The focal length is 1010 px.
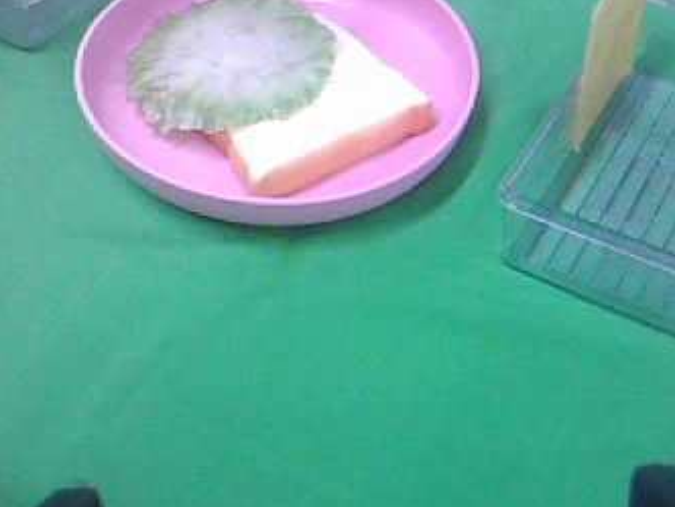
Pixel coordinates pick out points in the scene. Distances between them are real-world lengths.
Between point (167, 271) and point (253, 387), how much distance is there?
0.252 feet

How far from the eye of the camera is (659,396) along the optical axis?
1.386 feet

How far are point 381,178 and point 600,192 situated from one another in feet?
0.359

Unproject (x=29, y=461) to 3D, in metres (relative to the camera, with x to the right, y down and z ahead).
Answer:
(-0.121, 0.081, 0.399)

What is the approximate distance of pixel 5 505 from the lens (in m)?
0.393

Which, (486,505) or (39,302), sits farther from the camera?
(39,302)

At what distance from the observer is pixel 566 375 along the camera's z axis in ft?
1.407

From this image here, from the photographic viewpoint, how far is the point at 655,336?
0.443m

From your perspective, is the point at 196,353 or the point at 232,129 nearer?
the point at 196,353

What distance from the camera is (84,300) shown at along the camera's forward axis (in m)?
0.453

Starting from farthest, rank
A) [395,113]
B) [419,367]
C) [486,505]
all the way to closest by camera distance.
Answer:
[395,113] > [419,367] > [486,505]

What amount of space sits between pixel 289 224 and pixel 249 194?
2.4cm

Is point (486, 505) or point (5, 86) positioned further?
point (5, 86)

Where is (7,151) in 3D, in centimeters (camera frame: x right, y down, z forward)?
(-16.6, -5.1, 51.8)

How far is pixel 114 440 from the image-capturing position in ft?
1.329

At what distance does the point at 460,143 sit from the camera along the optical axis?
1.730 ft

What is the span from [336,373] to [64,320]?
0.401ft

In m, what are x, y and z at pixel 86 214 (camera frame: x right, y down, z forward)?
(-0.120, -0.018, 0.489)

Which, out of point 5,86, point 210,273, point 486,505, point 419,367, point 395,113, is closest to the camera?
point 486,505

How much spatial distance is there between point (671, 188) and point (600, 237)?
3.91 inches

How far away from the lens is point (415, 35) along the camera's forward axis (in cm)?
56.8

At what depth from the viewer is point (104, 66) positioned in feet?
1.751

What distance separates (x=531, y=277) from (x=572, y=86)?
98 millimetres
